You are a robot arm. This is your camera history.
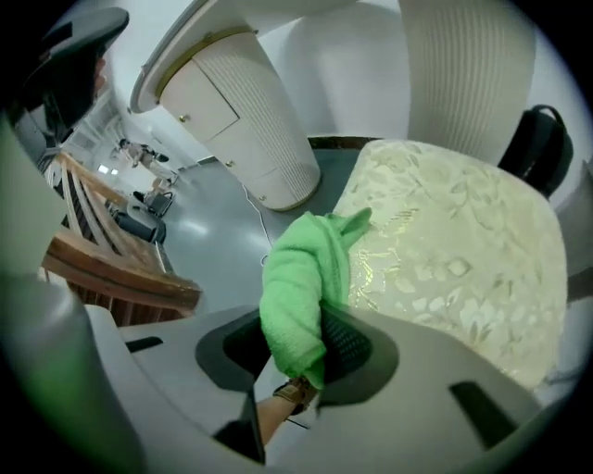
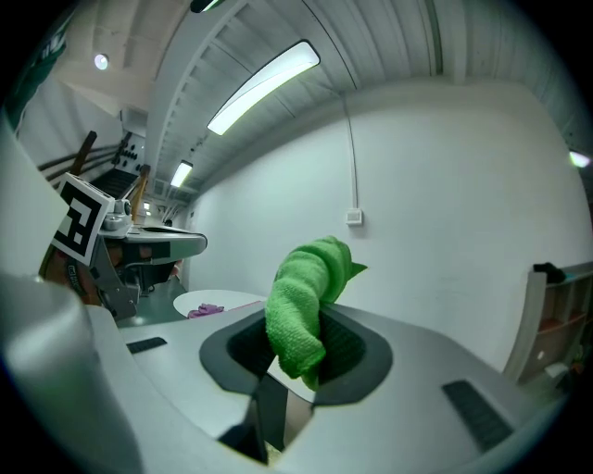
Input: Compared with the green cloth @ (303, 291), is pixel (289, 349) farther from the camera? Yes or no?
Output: No.
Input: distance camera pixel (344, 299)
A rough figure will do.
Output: Around 701 mm.
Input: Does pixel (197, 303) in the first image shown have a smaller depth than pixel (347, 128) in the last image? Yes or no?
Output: Yes.
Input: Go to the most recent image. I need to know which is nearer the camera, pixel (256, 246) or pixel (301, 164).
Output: Pixel (301, 164).
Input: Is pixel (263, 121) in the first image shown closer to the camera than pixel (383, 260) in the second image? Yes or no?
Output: Yes.
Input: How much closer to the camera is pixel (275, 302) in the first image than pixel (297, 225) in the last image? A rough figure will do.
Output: 883 mm.
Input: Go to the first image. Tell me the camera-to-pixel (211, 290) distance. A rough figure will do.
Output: Around 719 mm.
